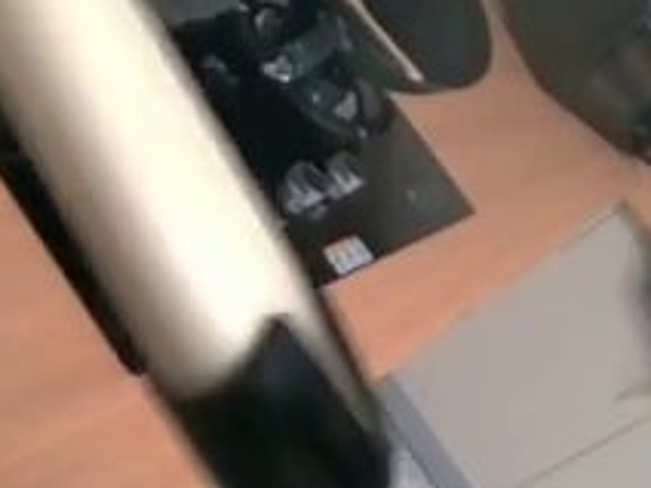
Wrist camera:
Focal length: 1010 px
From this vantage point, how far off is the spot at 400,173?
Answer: It's about 1.047 meters away.
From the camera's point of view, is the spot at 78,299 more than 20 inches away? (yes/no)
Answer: yes
